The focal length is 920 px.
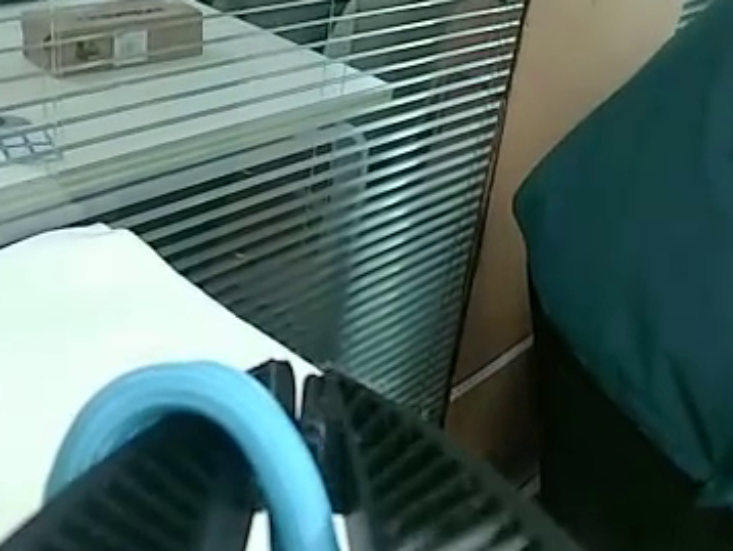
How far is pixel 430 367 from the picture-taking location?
141.5 centimetres

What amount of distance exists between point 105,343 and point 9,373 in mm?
67

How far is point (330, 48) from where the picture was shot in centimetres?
95.0

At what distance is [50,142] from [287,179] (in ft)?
0.988

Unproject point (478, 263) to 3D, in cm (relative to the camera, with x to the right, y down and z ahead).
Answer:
(15.6, -1.7, 128.9)

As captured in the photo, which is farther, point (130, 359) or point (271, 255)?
point (271, 255)

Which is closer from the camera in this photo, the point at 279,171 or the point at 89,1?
the point at 89,1

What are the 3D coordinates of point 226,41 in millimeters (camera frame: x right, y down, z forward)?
(-129, -215, 843)

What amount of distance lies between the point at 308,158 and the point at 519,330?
61.3 centimetres

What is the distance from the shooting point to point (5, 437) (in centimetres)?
55.3

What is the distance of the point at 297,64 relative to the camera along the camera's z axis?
92.8cm

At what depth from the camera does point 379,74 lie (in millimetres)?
1026

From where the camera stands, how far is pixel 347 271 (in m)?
1.156

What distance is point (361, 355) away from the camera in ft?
4.134

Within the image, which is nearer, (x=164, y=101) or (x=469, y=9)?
(x=164, y=101)

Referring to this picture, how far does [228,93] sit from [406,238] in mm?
406

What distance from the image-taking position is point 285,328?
3.646ft

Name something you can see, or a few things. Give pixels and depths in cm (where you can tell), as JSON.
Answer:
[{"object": "box", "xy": [111, 33], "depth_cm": 74.8}, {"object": "brown board", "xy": [611, 68]}]
